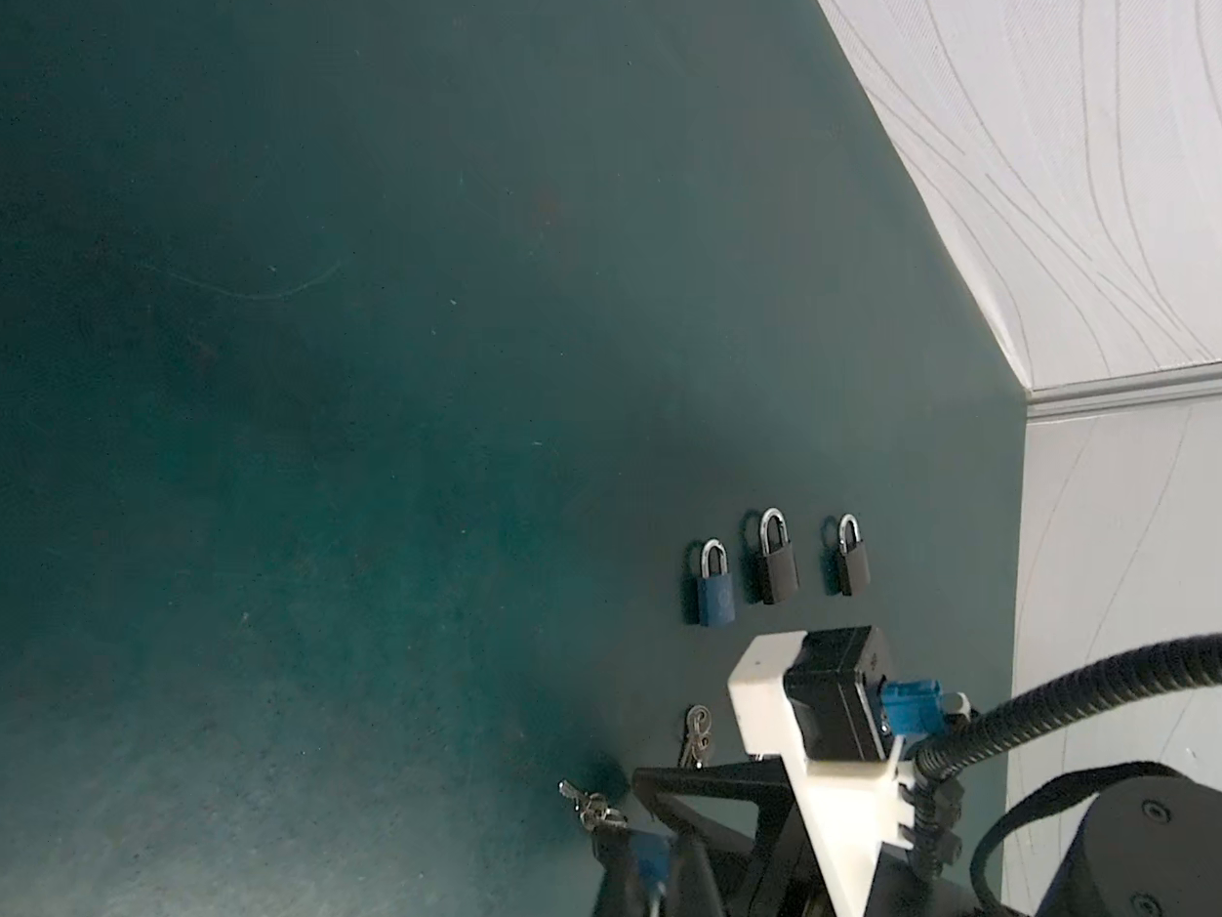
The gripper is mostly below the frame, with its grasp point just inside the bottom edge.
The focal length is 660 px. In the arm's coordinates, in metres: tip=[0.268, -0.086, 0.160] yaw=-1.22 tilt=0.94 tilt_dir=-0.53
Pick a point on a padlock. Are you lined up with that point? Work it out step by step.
Padlock: at (775, 556)
Where the gripper would land, going straight down: (266, 721)
Offset right in the picture: about 0.265 m
Offset up in the picture: about 0.048 m
Picture right, in the arm's axes = (cos(yaw), sin(yaw)) = (cos(-1.22), sin(-1.22)) = (0.344, -0.939)
Picture up, in the arm's axes = (-sin(yaw), cos(yaw)) = (0.939, 0.344)
Move = offset right * picture right + offset up * picture up = 0.265 * (0.344, -0.939) + 0.048 * (0.939, 0.344) = (0.136, -0.232) m
Goal = tip + move = (0.268, -0.086) + (0.136, -0.232) = (0.404, -0.318) m
Length of the move = sqrt(0.136^2 + (-0.232)^2) = 0.269 m
Lined up (within 0.02 m)? 0.269 >= 0.02, so no
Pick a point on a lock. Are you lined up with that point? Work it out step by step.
Lock: at (853, 560)
Where the gripper would land, going straight down: (266, 721)
Offset right in the picture: about 0.364 m
Offset up in the picture: about 0.046 m
Picture right, in the arm's axes = (cos(yaw), sin(yaw)) = (cos(-1.22), sin(-1.22)) = (0.344, -0.939)
Picture up, in the arm's axes = (-sin(yaw), cos(yaw)) = (0.939, 0.344)
Move = offset right * picture right + offset up * picture up = 0.364 * (0.344, -0.939) + 0.046 * (0.939, 0.344) = (0.168, -0.326) m
Goal = tip + move = (0.268, -0.086) + (0.168, -0.326) = (0.436, -0.412) m
Length of the move = sqrt(0.168^2 + (-0.326)^2) = 0.367 m
Lined up (within 0.02 m)? 0.367 >= 0.02, so no
